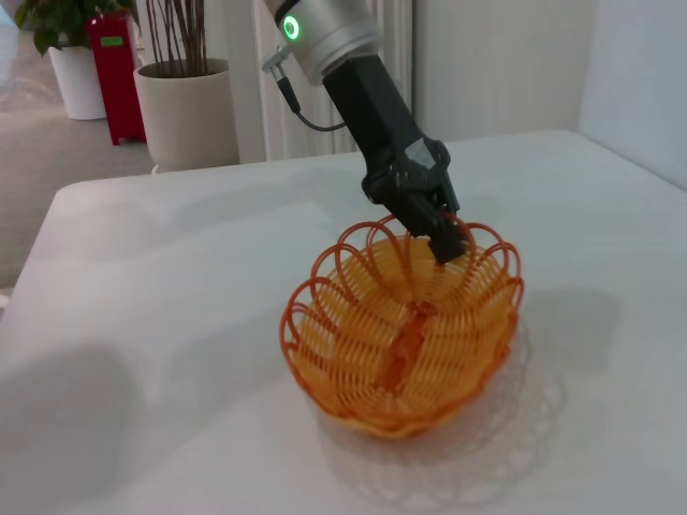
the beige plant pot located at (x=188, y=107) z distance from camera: 2132 mm
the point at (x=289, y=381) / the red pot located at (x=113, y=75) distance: 2674 mm
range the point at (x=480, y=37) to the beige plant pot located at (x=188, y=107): 1277 mm
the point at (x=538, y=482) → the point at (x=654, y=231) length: 311 mm
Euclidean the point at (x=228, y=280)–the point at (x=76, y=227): 193 mm
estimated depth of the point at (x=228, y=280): 503 mm
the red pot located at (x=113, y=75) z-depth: 2742 mm
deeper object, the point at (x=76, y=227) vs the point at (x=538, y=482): the point at (x=76, y=227)
